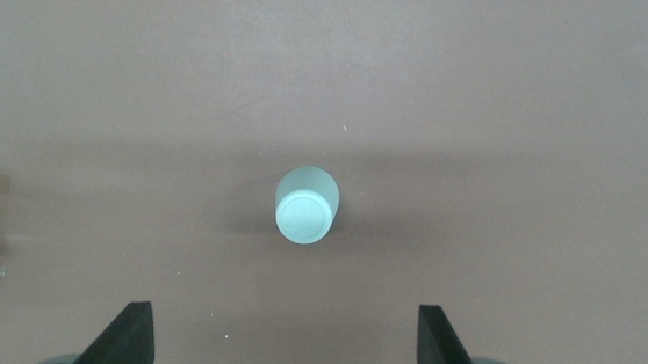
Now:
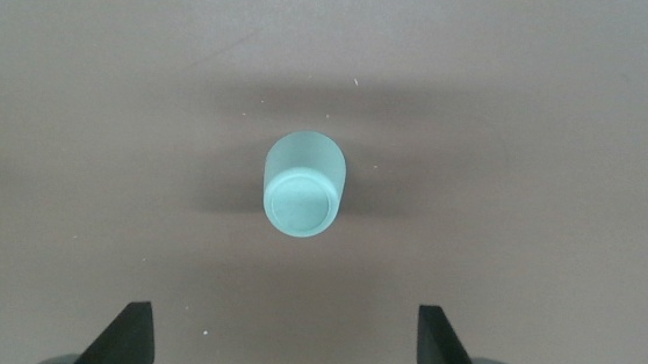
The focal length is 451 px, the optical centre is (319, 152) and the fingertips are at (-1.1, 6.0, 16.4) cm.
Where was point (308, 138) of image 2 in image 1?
[309, 170]
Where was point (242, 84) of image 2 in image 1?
[258, 131]
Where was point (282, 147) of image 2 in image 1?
[289, 178]
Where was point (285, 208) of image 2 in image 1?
[291, 220]
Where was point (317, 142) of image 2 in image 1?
[316, 172]
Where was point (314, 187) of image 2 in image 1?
[313, 204]
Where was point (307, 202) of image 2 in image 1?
[308, 215]
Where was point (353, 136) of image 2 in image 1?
[345, 170]
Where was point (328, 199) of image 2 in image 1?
[324, 213]
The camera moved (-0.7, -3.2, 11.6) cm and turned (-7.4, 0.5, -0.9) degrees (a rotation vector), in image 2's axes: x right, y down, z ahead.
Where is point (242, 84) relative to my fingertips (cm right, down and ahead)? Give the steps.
In image 1: (258, 131)
Lens distortion: small
Without the rotation = (258, 131) rotated by (7.4, -0.5, 0.9) degrees = (254, 71)
Shift in y = 71 - 84 = -13 px
Pixels from centre = 71 - 152 = -81 px
Depth = (focal length * move down - pixels from centre * move ahead) / shift = (451 * (-3.2) - (-81) * 11.6) / (-13) = (-1443.2 - (-939.6)) / (-13) = -503.6 / (-13) = 38.7 cm
Right of the camera ~ -6.7 cm
Down from the camera ~ -5.9 cm
Offset = (right, down, depth) - fingertips = (-6.7, -5.9, 38.7) - (-1.1, 6.0, 16.4) = (-5.6, -11.9, 22.3) cm
Between the fingers? no
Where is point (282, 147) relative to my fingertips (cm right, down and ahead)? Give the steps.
In image 1: (289, 178)
Lens distortion: small
Without the rotation = (289, 178) rotated by (7.4, -0.5, 0.9) degrees = (285, 119)
Shift in y = 119 - 147 = -28 px
Pixels from centre = 119 - 152 = -33 px
Depth = (focal length * move down - pixels from centre * move ahead) / shift = (451 * (-3.2) - (-33) * 11.6) / (-28) = (-1443.2 - (-382.8)) / (-28) = -1060.4 / (-28) = 37.9 cm
Right of the camera = (x - centre x) * depth / focal length = (282 - 319) * 37.9 / 451 = -3.1 cm
Down from the camera = (y - centre y) * depth / focal length = (147 - 152) * 37.9 / 451 = -0.4 cm
Offset = (right, down, depth) - fingertips = (-3.1, -0.4, 37.9) - (-1.1, 6.0, 16.4) = (-2.0, -6.4, 21.5) cm
Between the fingers? no
